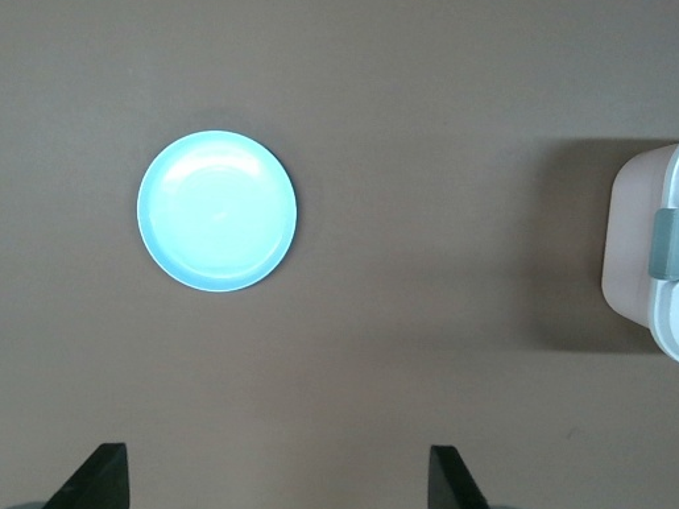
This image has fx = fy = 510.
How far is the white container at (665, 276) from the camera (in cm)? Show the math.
True size ≈ 20.0 cm
Edge pixels: (665, 148), (665, 351)
Size in pixels = 351 - 148 = 203 px
Depth = focal length * true size / size in pixels = 510 * 20.0 / 203 = 50.2 cm
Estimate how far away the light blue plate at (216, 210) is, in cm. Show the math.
True size ≈ 18.5 cm
Edge pixels: (216, 131), (216, 290)
Size in pixels = 290 - 131 = 159 px
Depth = focal length * true size / size in pixels = 510 * 18.5 / 159 = 59.3 cm
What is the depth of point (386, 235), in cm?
61.3
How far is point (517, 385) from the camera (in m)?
0.64
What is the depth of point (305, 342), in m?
0.63
